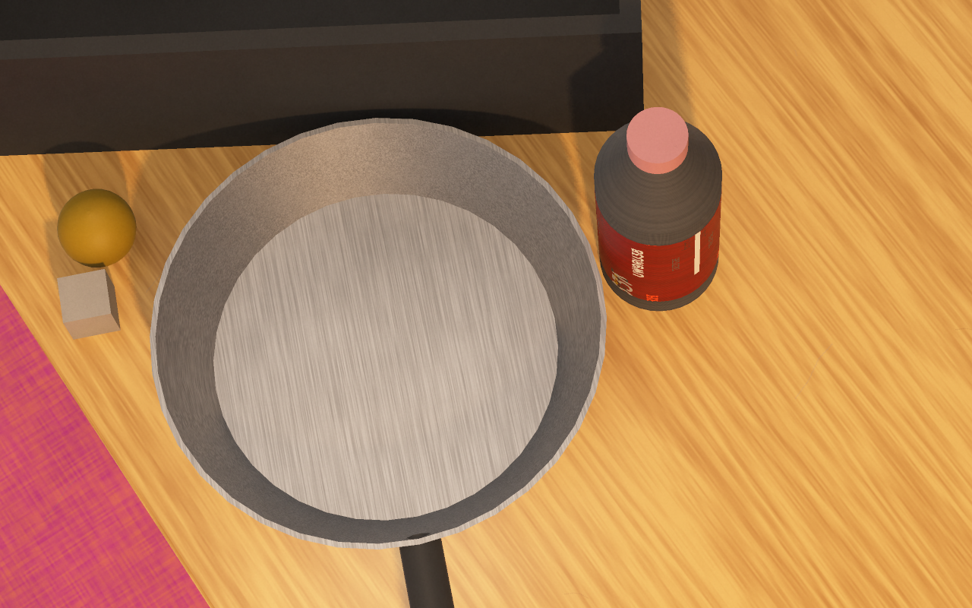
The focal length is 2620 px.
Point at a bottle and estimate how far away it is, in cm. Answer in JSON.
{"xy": [658, 210], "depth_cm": 130.0}
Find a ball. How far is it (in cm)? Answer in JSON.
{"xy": [96, 228], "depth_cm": 140.7}
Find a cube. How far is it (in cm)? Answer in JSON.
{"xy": [88, 304], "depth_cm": 140.7}
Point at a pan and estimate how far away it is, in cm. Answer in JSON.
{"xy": [379, 337], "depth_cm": 141.3}
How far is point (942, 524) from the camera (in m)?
1.361
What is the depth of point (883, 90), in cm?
144.9
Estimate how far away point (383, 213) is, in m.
1.439
